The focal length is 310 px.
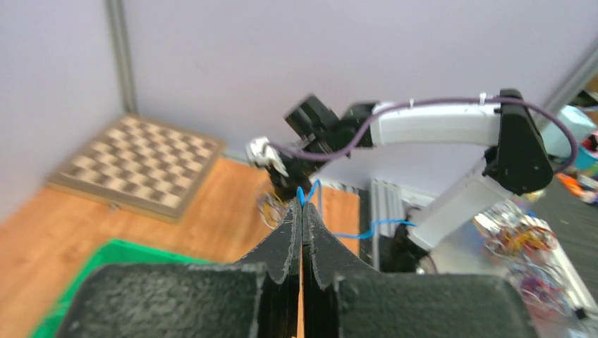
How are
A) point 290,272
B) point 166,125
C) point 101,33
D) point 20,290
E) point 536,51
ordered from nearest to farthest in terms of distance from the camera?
point 290,272, point 20,290, point 536,51, point 101,33, point 166,125

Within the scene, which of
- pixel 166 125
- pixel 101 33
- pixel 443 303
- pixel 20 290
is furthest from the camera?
pixel 166 125

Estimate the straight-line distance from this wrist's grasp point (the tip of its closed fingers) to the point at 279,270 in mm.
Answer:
79

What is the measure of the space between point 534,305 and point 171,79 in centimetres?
104.3

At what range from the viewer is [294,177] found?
576 millimetres

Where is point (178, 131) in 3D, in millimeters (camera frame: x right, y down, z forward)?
(-348, -112, 836)

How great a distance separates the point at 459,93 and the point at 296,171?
1.478 ft

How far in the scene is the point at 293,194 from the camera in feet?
2.024

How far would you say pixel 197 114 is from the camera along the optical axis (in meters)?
0.856

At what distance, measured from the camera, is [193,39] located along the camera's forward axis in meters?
0.722

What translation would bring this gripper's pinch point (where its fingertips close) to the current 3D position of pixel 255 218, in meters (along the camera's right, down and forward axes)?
(-0.113, 0.093, 0.567)

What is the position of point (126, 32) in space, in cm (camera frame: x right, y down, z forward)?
(-43.1, -33.7, 72.9)

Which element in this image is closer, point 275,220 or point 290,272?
point 290,272

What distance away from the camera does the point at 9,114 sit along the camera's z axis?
0.525 meters

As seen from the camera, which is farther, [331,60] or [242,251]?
[331,60]

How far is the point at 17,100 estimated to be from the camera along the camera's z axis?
53.1 cm

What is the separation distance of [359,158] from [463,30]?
40.2 centimetres

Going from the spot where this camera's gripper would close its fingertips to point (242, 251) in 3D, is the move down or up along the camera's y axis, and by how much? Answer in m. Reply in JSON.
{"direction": "down", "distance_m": 0.152}

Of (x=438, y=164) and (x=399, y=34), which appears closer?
(x=399, y=34)

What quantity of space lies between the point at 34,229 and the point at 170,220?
0.239m

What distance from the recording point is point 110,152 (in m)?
0.720

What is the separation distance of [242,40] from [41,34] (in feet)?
1.221

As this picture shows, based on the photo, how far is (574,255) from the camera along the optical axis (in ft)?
7.126

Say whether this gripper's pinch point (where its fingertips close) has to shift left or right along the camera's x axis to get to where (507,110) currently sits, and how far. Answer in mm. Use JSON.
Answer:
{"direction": "right", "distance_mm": 265}

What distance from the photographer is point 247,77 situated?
76.6 cm

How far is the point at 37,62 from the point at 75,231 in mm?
321

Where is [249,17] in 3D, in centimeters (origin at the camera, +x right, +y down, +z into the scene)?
(-12.3, -34.3, 67.5)
